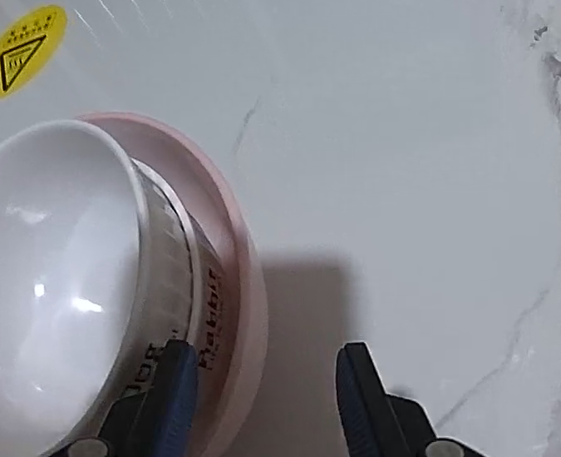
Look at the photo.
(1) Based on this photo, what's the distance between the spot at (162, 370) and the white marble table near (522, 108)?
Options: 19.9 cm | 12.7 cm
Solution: 19.9 cm
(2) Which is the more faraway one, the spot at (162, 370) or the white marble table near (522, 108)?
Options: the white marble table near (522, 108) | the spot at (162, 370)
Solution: the white marble table near (522, 108)
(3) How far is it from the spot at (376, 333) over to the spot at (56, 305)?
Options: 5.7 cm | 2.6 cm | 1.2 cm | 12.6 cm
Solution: 12.6 cm
